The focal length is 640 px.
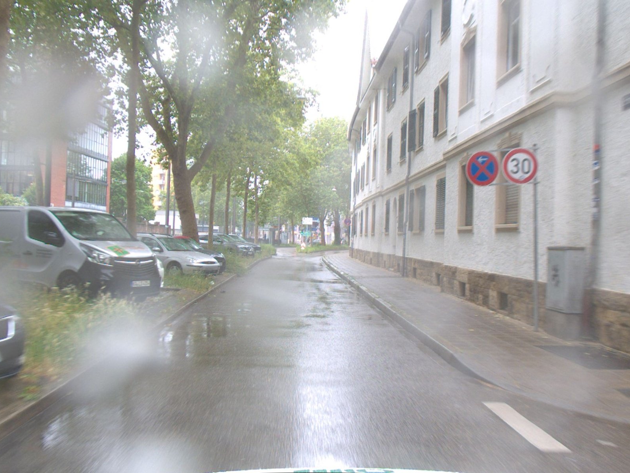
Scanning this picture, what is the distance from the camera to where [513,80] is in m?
12.8

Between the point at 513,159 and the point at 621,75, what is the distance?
2.13 m

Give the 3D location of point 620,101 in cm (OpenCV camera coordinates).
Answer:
(446, -188, 928)

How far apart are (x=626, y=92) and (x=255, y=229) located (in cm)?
5615

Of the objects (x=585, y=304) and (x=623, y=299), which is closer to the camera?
(x=623, y=299)

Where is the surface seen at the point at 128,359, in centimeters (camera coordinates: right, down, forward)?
(-260, 163, 883)

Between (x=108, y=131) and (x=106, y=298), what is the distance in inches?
790

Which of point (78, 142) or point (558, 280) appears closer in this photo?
point (558, 280)

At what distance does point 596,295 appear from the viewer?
31.6ft

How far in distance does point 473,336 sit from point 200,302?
22.1 ft

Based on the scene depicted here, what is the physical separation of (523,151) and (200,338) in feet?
19.9

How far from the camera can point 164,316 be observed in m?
11.1

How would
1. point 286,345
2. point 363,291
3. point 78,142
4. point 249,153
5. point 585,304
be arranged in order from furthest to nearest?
1. point 249,153
2. point 78,142
3. point 363,291
4. point 585,304
5. point 286,345

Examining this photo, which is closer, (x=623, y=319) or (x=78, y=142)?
(x=623, y=319)

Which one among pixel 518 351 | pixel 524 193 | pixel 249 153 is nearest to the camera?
pixel 518 351

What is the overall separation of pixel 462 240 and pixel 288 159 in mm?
31645

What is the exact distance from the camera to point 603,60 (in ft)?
31.5

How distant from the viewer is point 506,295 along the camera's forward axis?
43.5 ft

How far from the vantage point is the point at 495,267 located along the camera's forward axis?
13.8 m

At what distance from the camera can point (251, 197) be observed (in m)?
55.2

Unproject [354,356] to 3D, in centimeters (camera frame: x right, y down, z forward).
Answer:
(50, 142, 796)

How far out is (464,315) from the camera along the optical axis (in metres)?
11.5

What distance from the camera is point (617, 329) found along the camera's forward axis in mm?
8982
